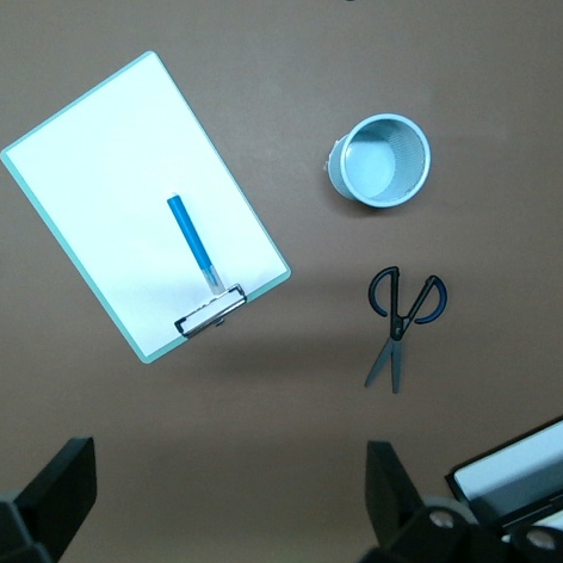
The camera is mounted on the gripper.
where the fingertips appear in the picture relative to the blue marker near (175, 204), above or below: below
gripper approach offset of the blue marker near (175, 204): 15.4 in
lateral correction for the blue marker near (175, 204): left
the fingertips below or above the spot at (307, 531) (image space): above
